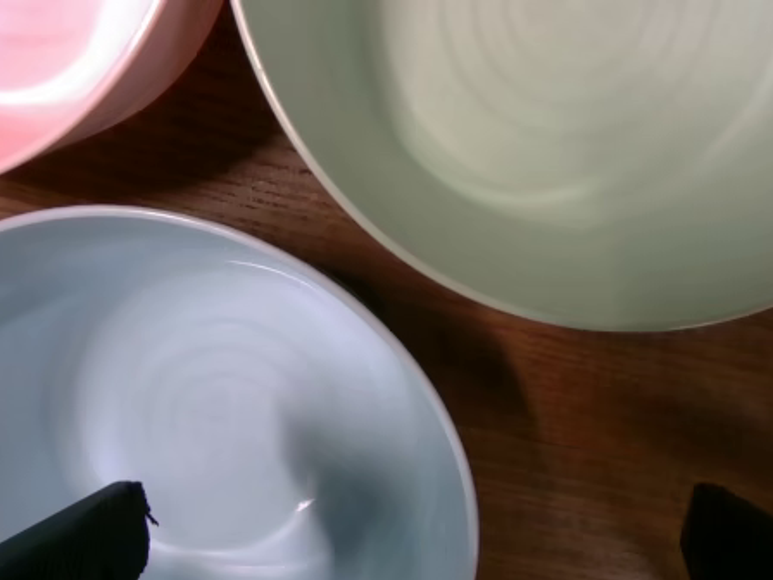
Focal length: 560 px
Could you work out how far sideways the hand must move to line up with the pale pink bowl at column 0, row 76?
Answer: Left 4 in.
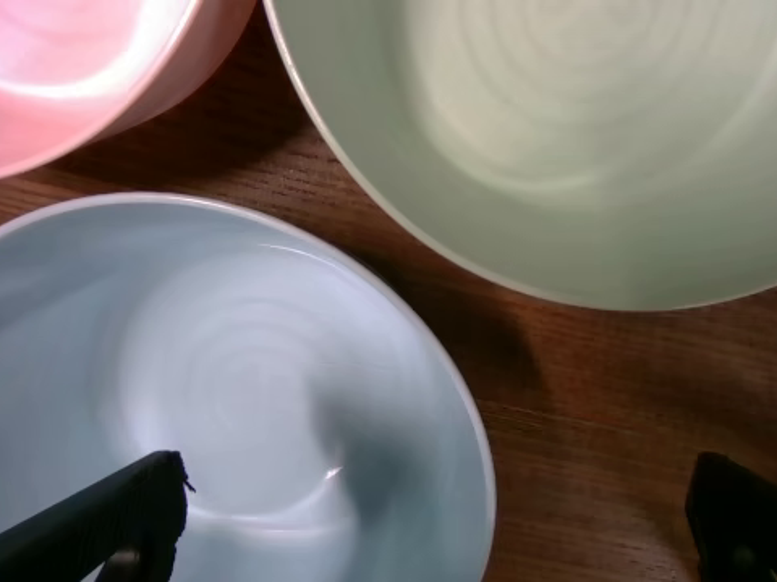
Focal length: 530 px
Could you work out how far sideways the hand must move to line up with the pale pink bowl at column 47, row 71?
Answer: Left 4 in.
